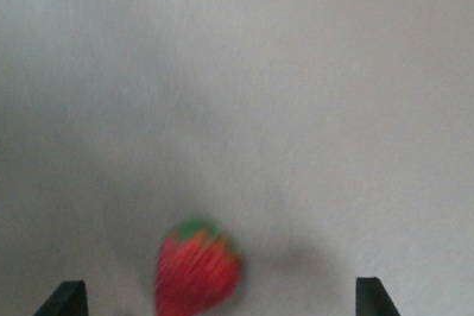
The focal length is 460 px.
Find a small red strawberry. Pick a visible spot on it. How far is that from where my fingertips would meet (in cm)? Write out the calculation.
Where the fingertips would meet: pixel (223, 292), depth ≈ 16.4 cm
Small red strawberry: pixel (197, 271), depth ≈ 17.5 cm
Forward = object depth - fingertip depth = 17.5 - 16.4 = 1.1 cm
Right of the fingertips ≈ -1.0 cm
Down from the fingertips ≈ -0.4 cm
Distance = √(forward² + right² + down²) = √(1.1² + (-1.0)² + (-0.4)²) = 1.5 cm
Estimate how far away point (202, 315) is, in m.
0.183
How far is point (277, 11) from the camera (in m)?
0.214
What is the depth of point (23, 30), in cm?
21.0
